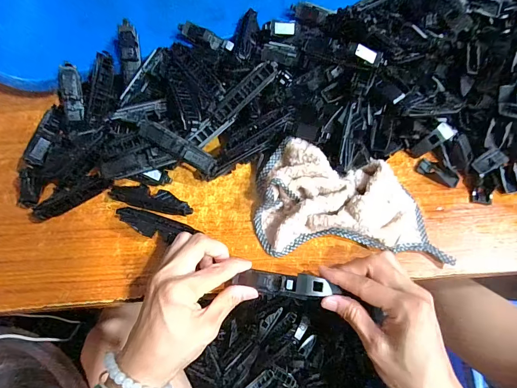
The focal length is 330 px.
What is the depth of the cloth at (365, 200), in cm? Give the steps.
Edges: (263, 249), (452, 256)
Real size ≈ 17.8 cm
Size in pixels = sqrt((452 - 263)^2 + (256 - 249)^2) = 189 px
Depth = focal length * real size / size in pixels = 330 * 17.8 / 189 = 31.1 cm
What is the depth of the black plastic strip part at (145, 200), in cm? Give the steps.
Edges: (109, 191), (193, 210)
Real size ≈ 8.6 cm
Size in pixels = sqrt((193 - 109)^2 + (210 - 191)^2) = 86 px
Depth = focal length * real size / size in pixels = 330 * 8.6 / 86 = 33.0 cm
